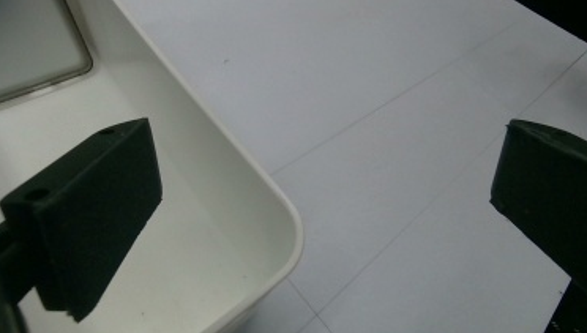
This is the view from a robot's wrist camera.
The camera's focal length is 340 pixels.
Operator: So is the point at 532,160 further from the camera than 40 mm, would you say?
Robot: yes
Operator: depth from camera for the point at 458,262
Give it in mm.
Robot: 242
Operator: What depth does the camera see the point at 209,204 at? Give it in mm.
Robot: 213
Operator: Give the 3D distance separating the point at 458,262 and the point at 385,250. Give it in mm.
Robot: 55
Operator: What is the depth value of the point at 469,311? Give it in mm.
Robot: 223
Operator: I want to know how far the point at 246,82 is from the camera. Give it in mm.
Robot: 301
